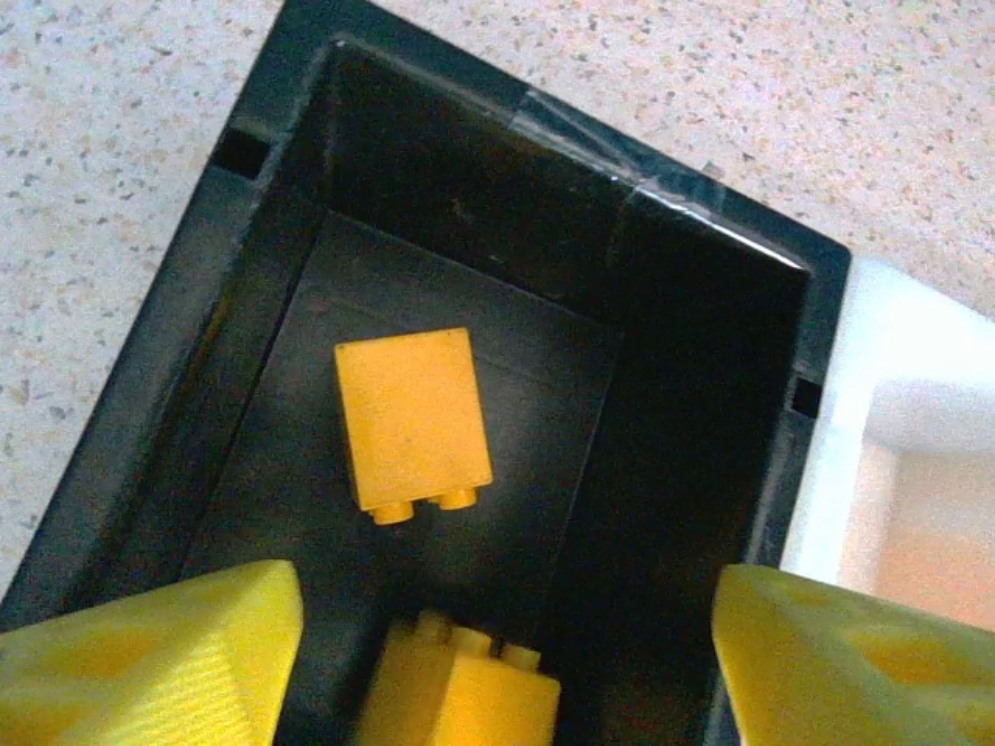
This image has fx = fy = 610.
Question: Is the black bin at pixel (249,249) on the left or right of the gripper as seen in the photo?
Answer: From what I can see, left.

Question: If we only count the gripper's forward direction, how far is the black bin at pixel (249,249) from the fingertips? Give it in centimeters. Round it.
Answer: Roughly 3 centimetres.

Question: How much should the hand move up or down, in its own frame, to line up with the black bin at pixel (249,249)? Give it in centimeters. Round it.
Answer: About 5 centimetres up.

